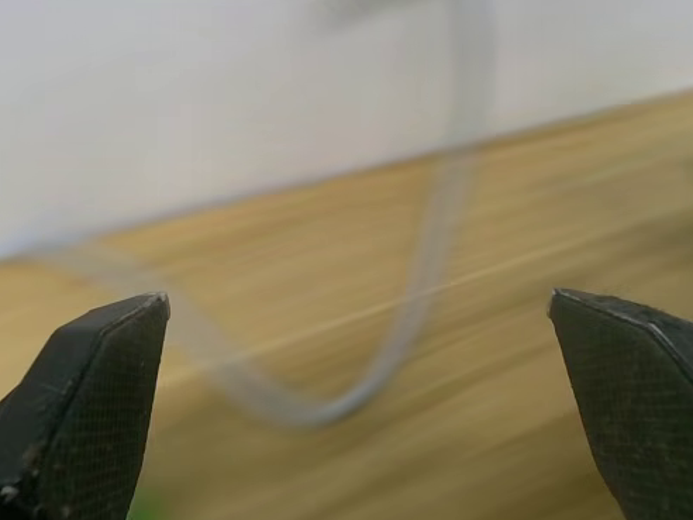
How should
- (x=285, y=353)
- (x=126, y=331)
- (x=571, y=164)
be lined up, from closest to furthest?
(x=126, y=331), (x=285, y=353), (x=571, y=164)

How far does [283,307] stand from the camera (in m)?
0.272

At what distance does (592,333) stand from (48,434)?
0.078 m

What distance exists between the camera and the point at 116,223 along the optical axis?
1.044 feet

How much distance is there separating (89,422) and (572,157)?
0.350 m

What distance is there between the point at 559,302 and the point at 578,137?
305 mm

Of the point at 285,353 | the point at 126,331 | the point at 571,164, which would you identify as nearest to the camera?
the point at 126,331

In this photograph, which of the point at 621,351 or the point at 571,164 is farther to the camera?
the point at 571,164

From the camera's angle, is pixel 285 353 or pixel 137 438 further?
pixel 285 353

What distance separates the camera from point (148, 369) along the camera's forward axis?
8.6cm

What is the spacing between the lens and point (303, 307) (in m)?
0.272

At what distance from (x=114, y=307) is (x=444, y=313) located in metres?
0.202

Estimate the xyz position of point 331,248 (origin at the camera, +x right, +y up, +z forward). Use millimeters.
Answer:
(-8, 6, 300)

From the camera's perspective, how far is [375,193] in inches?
12.95

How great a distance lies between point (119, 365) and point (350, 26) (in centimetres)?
26.9

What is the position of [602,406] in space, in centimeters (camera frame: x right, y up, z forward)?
(3.9, -2.2, 8.7)

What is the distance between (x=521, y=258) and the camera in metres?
0.297

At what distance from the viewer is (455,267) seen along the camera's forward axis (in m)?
0.292

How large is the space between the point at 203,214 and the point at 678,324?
26.9 centimetres

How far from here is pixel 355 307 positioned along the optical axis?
0.273 metres

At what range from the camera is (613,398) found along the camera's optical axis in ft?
0.274

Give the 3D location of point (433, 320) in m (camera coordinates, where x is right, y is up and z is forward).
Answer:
(0.041, -0.029, 0.267)
